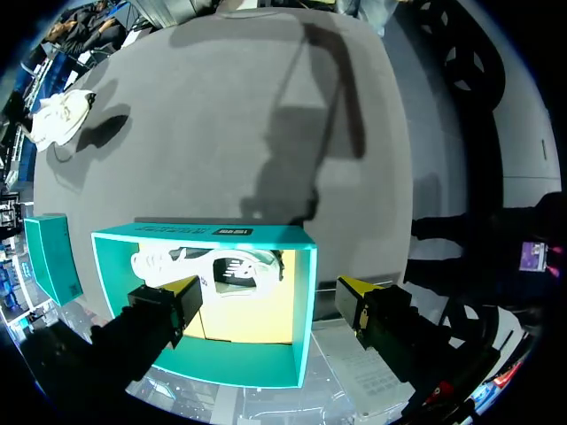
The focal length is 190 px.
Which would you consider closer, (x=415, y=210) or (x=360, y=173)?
(x=360, y=173)

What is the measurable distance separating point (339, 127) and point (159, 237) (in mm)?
368

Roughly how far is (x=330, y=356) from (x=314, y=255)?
0.586 ft

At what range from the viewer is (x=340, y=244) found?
0.356m

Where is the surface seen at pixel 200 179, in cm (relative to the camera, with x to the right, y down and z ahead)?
(-14.8, -6.3, 33.7)

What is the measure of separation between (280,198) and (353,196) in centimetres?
14.4

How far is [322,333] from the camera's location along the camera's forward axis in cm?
31.4

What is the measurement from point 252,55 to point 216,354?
680 millimetres

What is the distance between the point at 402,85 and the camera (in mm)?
1045

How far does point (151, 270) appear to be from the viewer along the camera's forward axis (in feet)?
0.874

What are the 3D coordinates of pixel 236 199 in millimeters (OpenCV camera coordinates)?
(-75, -23, 343)

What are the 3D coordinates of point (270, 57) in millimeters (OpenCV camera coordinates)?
(-15, -347, 314)

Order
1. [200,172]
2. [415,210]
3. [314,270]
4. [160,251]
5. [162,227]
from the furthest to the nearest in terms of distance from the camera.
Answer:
[415,210] > [200,172] > [162,227] > [160,251] > [314,270]

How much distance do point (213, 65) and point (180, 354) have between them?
0.665m

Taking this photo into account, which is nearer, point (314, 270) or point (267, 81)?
point (314, 270)

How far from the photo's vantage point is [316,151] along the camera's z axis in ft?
1.111

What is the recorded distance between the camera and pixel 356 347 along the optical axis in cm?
23.5

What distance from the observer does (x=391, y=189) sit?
35.0 centimetres

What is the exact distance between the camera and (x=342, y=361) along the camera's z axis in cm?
20.0

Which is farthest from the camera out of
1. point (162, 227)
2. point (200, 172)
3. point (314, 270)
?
point (200, 172)

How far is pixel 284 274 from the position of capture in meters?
0.356

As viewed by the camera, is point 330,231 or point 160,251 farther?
point 330,231

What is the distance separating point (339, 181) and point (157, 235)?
32.6 cm
